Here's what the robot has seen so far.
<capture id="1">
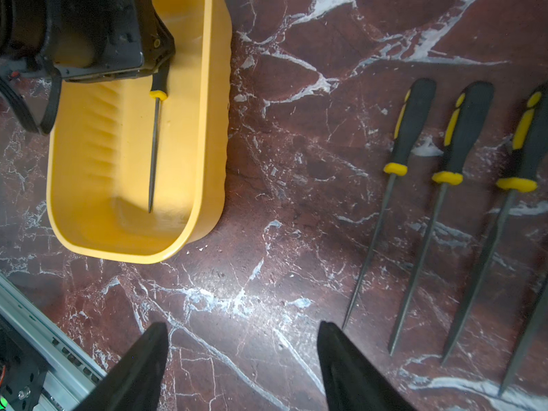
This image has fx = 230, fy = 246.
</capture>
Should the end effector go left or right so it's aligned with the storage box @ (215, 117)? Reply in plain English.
Left!
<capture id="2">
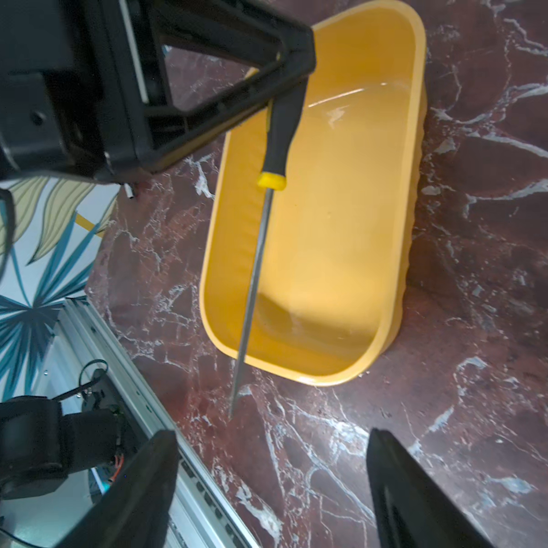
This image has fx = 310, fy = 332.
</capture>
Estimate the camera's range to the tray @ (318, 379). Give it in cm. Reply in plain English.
It's about 18.9cm away.
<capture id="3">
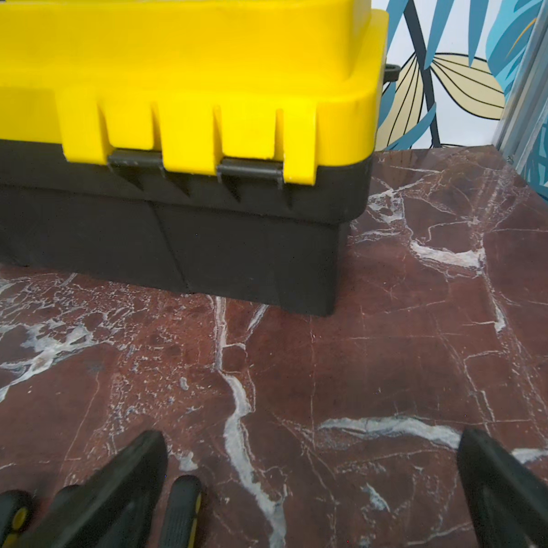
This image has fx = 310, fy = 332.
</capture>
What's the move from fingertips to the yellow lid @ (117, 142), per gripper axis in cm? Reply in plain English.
8.6cm left, 7.4cm up and 8.2cm forward in the gripper frame.
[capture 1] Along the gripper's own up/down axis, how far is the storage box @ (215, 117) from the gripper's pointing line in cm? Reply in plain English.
6.4cm up in the wrist view.
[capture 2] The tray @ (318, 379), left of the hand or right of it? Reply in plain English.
Hmm, right.
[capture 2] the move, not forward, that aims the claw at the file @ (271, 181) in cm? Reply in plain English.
Shift it 0.1cm left and 5.9cm up.
